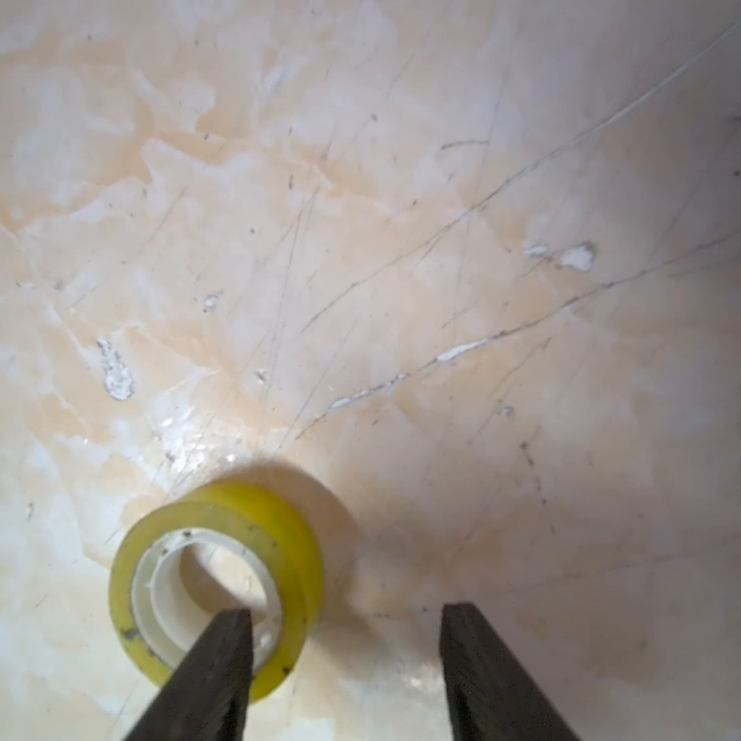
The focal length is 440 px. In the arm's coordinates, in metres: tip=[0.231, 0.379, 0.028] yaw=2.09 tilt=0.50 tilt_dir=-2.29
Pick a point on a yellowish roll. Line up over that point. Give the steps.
Yellowish roll: pixel (238, 518)
Where the gripper would land: (351, 607)
Offset right in the picture ≈ -0.023 m
Offset up in the picture ≈ 0.024 m
Picture right, in the arm's axes = (cos(yaw), sin(yaw)) = (cos(2.09), sin(2.09)) = (-0.496, 0.868)
Picture up, in the arm's axes = (-sin(yaw), cos(yaw)) = (-0.868, -0.496)
Move = offset right × picture right + offset up × picture up = -0.023 × (-0.496, 0.868) + 0.024 × (-0.868, -0.496) = (-0.009, -0.032) m
Goal = tip + move = (0.231, 0.379) + (-0.009, -0.032) = (0.222, 0.347) m
Distance to move = √((-0.009)² + (-0.032)²) = 0.033 m
Lined up to begin with (within 0.02 m)? 0.033 ≥ 0.02, so no
